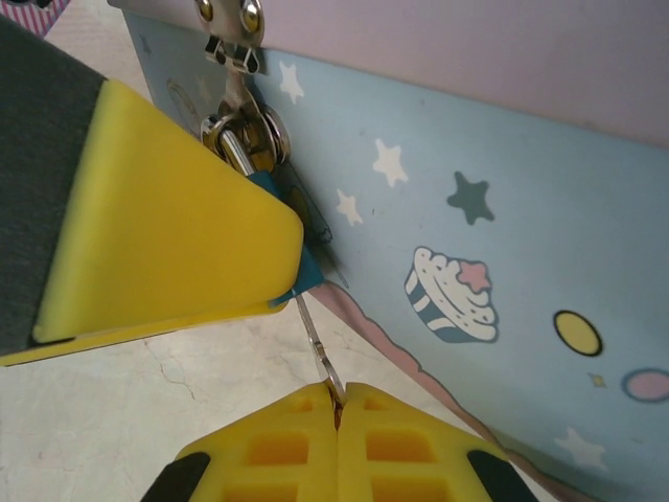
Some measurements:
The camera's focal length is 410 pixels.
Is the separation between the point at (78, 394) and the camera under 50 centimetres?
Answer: yes
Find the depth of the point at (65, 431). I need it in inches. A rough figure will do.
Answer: 10 inches
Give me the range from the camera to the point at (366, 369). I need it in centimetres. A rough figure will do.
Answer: 17 centimetres
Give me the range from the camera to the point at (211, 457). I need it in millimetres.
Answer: 63 millimetres
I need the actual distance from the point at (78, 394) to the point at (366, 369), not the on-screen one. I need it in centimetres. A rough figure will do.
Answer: 19 centimetres
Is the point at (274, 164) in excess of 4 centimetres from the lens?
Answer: yes
